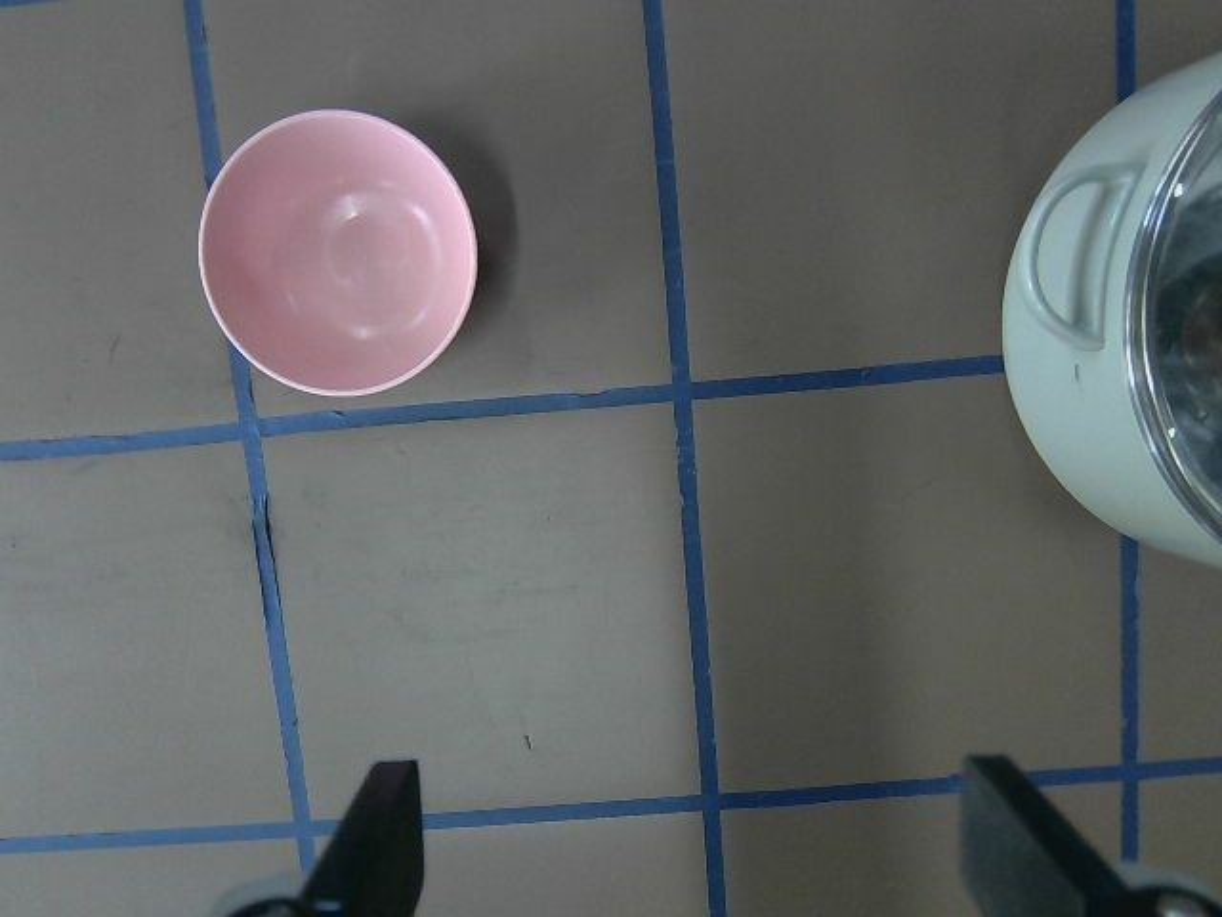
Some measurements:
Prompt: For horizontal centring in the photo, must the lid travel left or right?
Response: Left.

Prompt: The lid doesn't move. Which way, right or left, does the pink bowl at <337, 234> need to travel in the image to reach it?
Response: Right.

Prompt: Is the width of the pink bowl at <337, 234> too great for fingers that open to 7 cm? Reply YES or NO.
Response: YES.

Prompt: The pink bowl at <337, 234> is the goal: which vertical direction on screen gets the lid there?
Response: Up.

